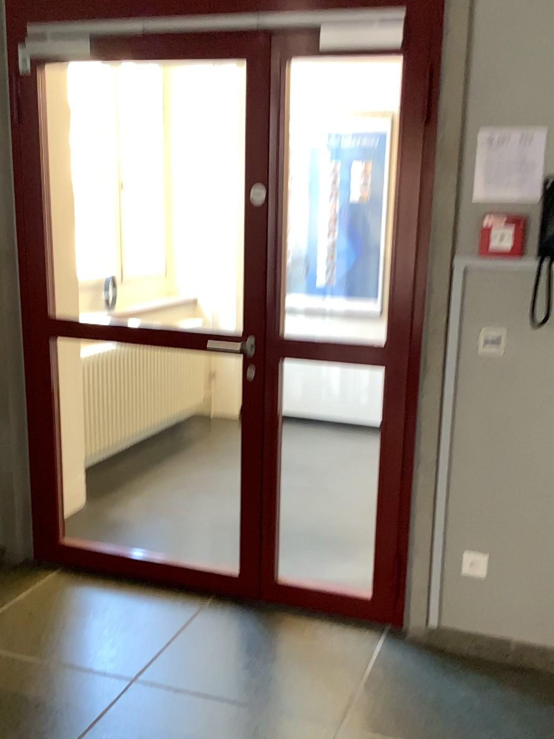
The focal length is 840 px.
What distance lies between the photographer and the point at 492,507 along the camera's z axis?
2.92 m

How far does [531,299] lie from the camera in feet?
9.00

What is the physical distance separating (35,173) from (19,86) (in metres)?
0.33

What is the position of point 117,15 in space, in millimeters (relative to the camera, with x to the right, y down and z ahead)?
(-569, -1267, 3075)

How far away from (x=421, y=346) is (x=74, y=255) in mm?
1983

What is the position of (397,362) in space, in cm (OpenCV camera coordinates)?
(43, -3, 294)

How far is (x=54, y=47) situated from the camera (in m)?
3.23

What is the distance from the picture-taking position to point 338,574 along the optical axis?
141 inches

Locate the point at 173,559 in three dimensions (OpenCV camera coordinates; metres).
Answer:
(-0.45, 0.81, 3.57)

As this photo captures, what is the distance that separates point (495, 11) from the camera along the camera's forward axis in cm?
265

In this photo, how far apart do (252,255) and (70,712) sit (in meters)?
1.67

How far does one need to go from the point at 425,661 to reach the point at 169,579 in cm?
112

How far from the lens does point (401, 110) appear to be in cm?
284

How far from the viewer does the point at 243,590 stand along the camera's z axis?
10.9ft

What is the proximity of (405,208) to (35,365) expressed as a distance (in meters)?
1.66

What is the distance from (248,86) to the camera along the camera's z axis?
118 inches

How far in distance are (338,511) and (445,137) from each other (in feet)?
6.79

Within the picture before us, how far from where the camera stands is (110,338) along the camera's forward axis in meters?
3.31
